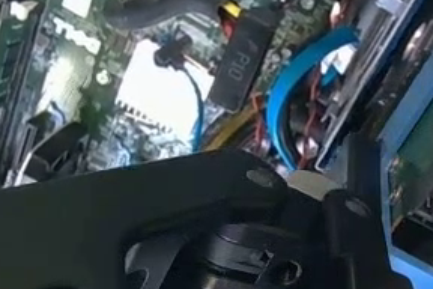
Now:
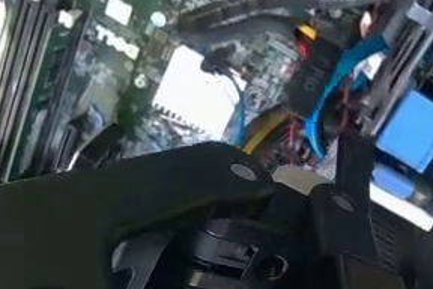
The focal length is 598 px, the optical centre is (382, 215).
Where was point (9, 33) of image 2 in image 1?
out of view
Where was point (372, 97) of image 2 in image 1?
[342, 92]
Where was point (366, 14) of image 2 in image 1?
[336, 4]
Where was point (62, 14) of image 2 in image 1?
[14, 5]
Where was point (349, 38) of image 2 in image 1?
[320, 30]
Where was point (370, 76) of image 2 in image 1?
[341, 70]
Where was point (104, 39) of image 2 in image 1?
[63, 33]
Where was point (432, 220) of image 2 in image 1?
hidden
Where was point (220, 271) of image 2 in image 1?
on the gripper
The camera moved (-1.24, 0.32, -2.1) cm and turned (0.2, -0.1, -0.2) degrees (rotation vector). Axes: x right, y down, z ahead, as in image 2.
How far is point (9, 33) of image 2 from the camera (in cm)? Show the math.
Match in image 1: out of view, so can't triangulate
Depth by eye ~ 34.6 cm
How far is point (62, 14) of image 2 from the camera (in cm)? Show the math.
Match in image 1: (14, 5)
Lens distortion: too large to triangulate
Depth by eye ~ 32.8 cm
